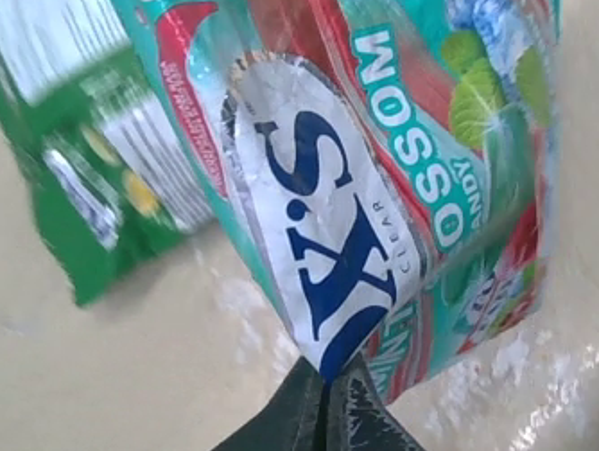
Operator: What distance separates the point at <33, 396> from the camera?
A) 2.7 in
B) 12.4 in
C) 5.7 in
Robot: B
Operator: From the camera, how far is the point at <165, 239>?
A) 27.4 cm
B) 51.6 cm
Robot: A
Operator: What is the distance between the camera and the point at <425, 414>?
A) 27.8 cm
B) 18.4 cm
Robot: A
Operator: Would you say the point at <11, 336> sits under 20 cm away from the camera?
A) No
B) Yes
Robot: A
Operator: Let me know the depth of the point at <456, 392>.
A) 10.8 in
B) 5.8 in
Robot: A
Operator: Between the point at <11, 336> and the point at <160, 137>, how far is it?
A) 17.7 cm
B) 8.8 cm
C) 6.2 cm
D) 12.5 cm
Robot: D
